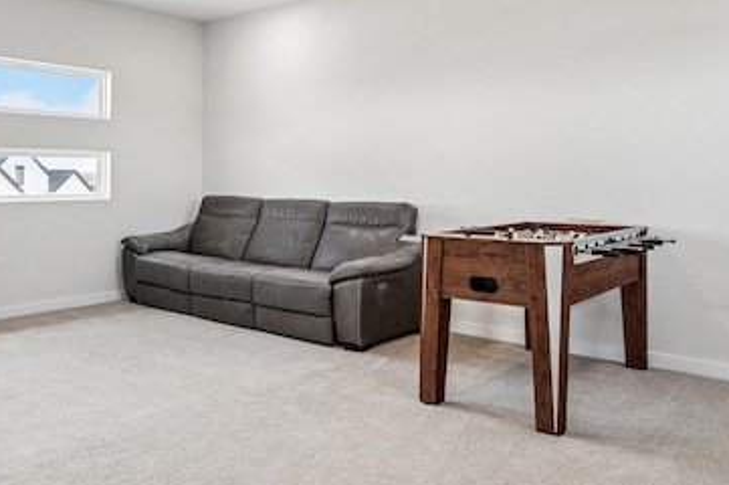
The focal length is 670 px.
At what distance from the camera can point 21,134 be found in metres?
5.09

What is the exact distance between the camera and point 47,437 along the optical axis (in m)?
2.73

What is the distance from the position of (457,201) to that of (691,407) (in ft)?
6.88

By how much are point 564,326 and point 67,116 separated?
14.2 feet

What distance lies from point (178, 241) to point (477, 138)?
2.88 meters

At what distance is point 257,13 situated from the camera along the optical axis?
19.9ft

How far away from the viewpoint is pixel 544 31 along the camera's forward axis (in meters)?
4.53

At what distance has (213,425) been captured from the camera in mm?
2930

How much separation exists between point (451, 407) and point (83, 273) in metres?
3.67

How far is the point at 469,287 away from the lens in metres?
3.28

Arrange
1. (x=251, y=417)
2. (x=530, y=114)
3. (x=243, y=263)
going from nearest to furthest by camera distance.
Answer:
(x=251, y=417)
(x=530, y=114)
(x=243, y=263)

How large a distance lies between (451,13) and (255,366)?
292cm

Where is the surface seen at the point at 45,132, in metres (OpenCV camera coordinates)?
(-2.63, -0.90, 5.25)

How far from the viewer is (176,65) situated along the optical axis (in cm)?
629

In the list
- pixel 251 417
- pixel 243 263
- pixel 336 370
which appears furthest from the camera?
pixel 243 263

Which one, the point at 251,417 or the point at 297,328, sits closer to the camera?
the point at 251,417

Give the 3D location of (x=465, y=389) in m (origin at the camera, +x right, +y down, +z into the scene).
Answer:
(0.52, 0.77, 3.64)

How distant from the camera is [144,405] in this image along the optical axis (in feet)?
10.4

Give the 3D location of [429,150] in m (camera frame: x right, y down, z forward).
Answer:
(0.47, -0.70, 5.11)

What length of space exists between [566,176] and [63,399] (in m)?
3.30

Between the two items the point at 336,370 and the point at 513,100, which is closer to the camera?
the point at 336,370

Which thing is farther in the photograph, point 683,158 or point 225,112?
point 225,112

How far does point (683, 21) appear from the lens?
4040mm
